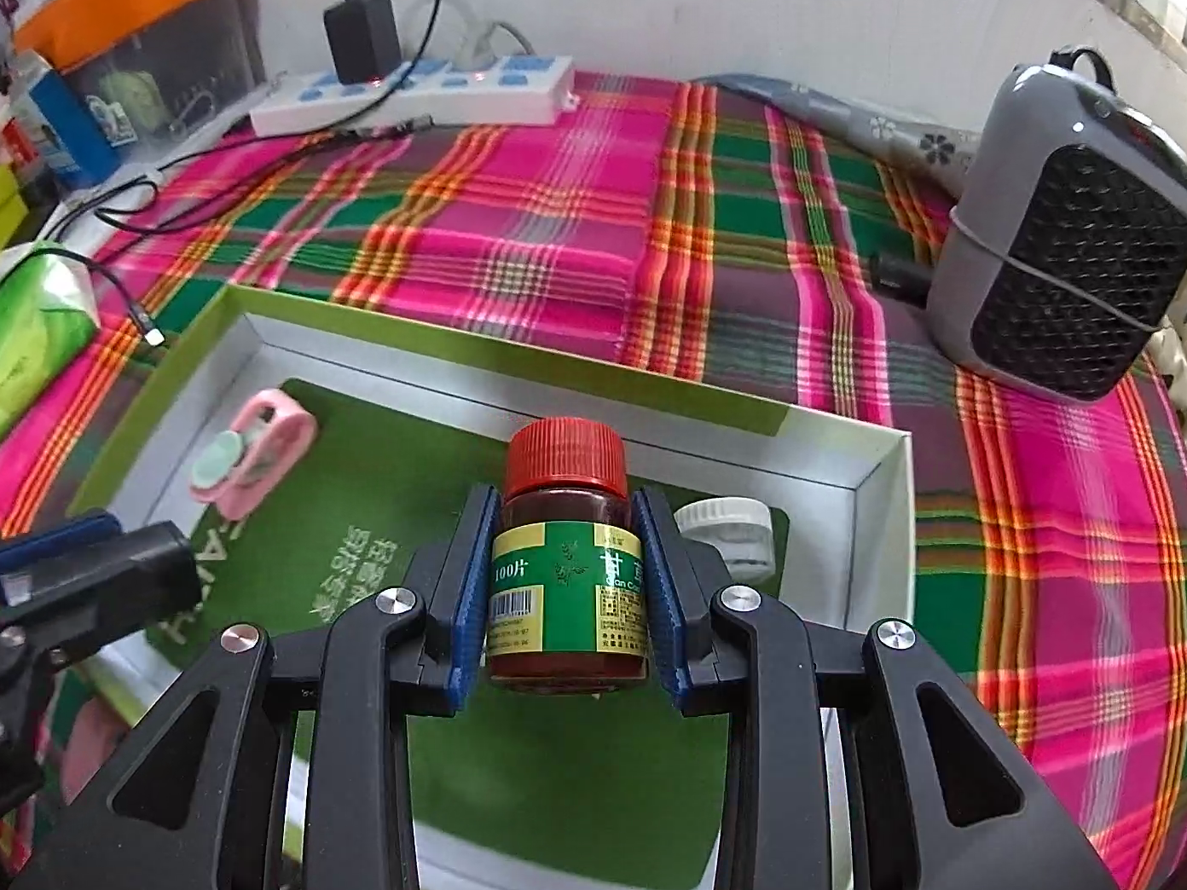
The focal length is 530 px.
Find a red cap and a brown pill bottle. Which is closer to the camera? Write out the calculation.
Red cap: at (552, 452), depth: about 10.9 cm
Brown pill bottle: at (566, 583), depth: about 8.8 cm
Depths: 8.8 < 10.9
Answer: brown pill bottle
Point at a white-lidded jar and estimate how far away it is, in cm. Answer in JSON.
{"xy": [737, 525], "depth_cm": 11.9}
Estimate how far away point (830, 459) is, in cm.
13.9
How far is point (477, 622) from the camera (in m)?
0.084
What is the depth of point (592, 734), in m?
0.111
